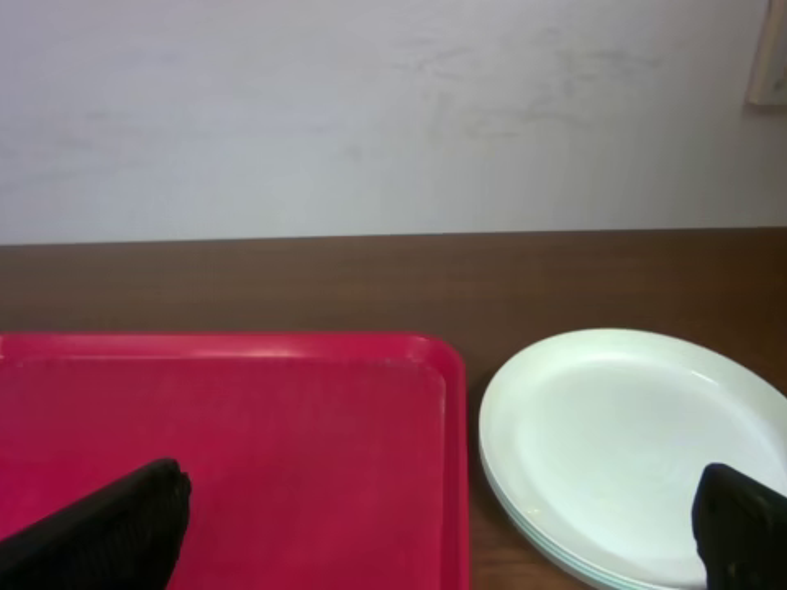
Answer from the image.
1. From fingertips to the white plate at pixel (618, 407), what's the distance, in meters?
0.284 meters
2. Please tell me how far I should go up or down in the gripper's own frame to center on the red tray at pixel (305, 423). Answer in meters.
down 0.153 meters
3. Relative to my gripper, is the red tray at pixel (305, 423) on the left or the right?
left
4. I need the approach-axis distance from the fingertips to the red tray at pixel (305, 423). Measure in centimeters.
21.1 centimeters
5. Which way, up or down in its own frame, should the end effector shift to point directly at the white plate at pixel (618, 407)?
down
